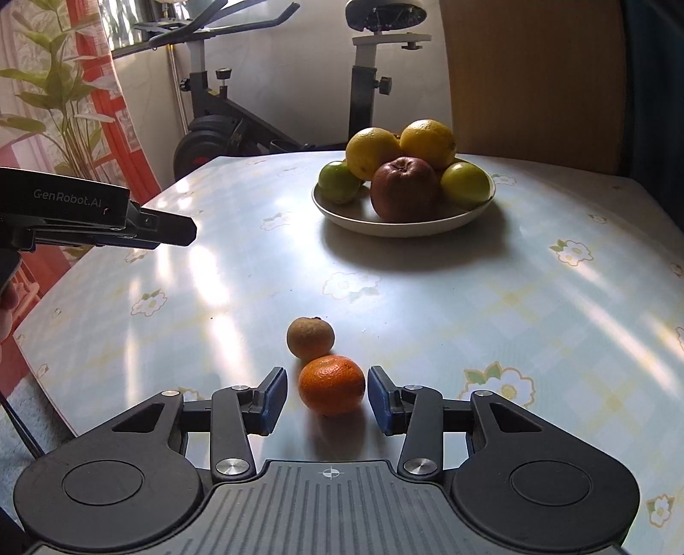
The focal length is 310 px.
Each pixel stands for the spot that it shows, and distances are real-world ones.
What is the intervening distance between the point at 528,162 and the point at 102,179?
99.3 centimetres

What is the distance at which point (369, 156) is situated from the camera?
283mm

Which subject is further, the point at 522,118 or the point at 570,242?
the point at 522,118

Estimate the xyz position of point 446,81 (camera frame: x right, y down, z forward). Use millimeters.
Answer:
(389, -717, 822)

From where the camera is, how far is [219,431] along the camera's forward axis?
72 mm

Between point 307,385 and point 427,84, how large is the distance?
3.598ft

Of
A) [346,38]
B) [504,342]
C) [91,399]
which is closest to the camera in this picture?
[504,342]

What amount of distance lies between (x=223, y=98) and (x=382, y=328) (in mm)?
1018

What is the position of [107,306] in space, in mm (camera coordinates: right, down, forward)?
(-251, 9, 301)

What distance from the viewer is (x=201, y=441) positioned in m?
0.152

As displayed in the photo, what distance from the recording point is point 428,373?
178 millimetres

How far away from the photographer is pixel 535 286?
20.7cm

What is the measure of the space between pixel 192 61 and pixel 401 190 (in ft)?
3.330

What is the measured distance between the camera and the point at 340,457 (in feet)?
0.493

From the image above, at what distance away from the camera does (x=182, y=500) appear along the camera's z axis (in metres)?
0.044

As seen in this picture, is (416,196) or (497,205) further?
(497,205)

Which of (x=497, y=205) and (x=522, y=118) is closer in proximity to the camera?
(x=497, y=205)

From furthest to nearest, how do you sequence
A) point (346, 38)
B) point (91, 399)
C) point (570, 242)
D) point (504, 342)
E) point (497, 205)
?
point (346, 38), point (497, 205), point (570, 242), point (91, 399), point (504, 342)

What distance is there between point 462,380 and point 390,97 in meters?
1.076

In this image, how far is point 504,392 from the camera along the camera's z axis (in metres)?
0.156

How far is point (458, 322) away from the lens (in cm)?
20.1

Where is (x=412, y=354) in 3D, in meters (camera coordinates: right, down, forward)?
(0.052, 0.034, 0.190)

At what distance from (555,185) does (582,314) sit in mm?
242
